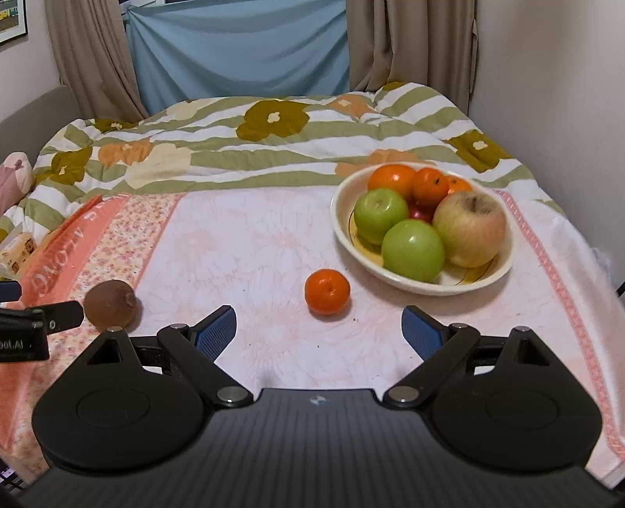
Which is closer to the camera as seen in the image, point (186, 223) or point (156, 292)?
point (156, 292)

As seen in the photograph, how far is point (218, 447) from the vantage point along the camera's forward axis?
4.1 centimetres

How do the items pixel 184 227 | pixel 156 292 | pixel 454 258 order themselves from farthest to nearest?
1. pixel 184 227
2. pixel 156 292
3. pixel 454 258

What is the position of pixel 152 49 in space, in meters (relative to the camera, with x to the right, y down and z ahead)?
(-0.873, -1.026, 1.106)

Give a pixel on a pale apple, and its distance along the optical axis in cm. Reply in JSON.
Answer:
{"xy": [470, 229], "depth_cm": 21.9}

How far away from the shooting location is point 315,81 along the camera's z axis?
1.351 meters

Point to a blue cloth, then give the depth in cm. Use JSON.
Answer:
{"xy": [238, 51], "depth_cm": 120.4}

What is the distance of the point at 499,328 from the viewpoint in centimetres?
21.4

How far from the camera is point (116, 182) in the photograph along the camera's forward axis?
2.558 ft

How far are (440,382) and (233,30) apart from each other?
1585mm

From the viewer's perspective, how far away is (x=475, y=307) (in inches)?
9.19

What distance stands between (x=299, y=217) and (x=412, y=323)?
0.227 metres

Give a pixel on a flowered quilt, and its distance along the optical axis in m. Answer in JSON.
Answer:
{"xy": [242, 145], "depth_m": 0.846}

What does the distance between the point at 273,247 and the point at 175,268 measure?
107mm

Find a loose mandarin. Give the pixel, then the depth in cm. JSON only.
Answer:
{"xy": [327, 291], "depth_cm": 22.4}

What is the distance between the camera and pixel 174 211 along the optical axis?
352 millimetres

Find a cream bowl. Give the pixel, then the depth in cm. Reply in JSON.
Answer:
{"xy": [420, 283], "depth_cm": 21.5}

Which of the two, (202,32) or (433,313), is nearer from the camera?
(433,313)

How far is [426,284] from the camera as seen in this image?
214 millimetres

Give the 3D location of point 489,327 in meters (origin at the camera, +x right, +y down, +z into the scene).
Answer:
(0.152, 0.074, 0.217)

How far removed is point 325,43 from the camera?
1.210m

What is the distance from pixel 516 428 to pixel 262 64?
5.181ft
